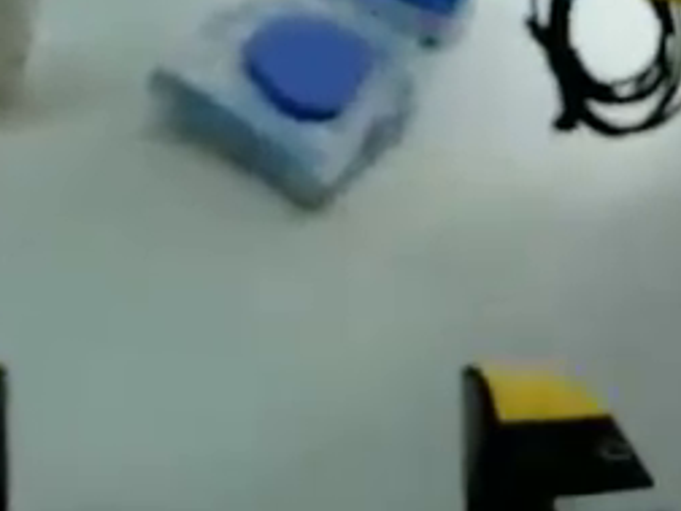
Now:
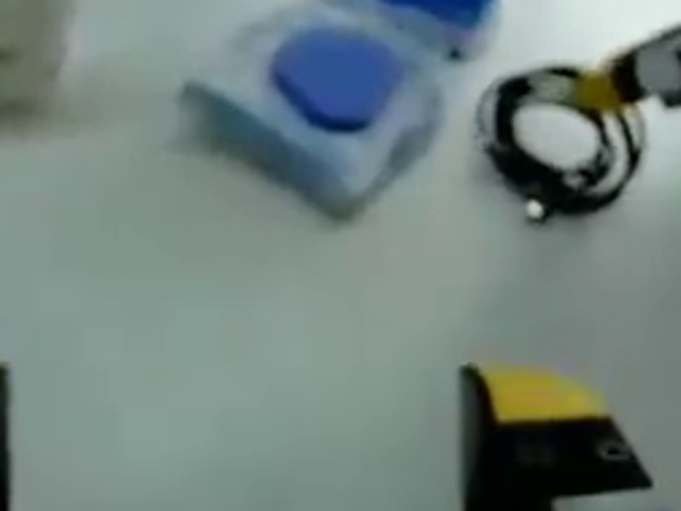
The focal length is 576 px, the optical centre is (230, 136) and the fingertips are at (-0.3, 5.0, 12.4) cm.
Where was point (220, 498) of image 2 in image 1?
[198, 497]
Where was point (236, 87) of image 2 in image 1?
[206, 76]
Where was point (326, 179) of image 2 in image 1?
[295, 169]
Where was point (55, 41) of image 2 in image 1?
[20, 30]
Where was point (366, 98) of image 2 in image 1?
[337, 87]
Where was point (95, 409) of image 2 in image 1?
[71, 403]
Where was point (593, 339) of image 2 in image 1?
[568, 329]
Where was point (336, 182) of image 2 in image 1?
[306, 172]
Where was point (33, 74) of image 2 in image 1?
out of view
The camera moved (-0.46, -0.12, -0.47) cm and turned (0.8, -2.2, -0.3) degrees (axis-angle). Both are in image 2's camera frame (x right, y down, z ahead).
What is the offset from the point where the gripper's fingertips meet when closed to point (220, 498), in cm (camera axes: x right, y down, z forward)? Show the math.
Same point in image 1: (198, 497)
Lens distortion: too large to triangulate
Estimated depth ~ 15.6 cm
Right of the camera ~ -0.3 cm
Down from the camera ~ 11.5 cm
Offset = (right, down, depth) - fingertips = (-0.3, 11.5, 15.6) - (-0.3, 5.0, 12.4) = (0.0, 6.5, 3.2) cm
Would closing now pinch that exact spot? no
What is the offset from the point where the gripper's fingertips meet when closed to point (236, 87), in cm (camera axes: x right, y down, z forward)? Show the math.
Same point in image 1: (206, 76)
Lens distortion: small
Without the rotation = (206, 76) rotated by (-0.8, 2.2, 0.3) degrees = (228, 84)
Disparity in x = 228 - 236 = -8 px, too small to triangulate
Estimated depth ~ 31.3 cm
Right of the camera = (x - centre x) * depth / focal length = (236 - 230) * 31.3 / 576 = 0.3 cm
Down from the camera = (y - centre y) * depth / focal length = (87 - 136) * 31.3 / 576 = -2.7 cm
Offset = (right, down, depth) - fingertips = (0.3, -2.7, 31.3) - (-0.3, 5.0, 12.4) = (0.6, -7.7, 18.9) cm
Would closing now pinch that exact spot? no
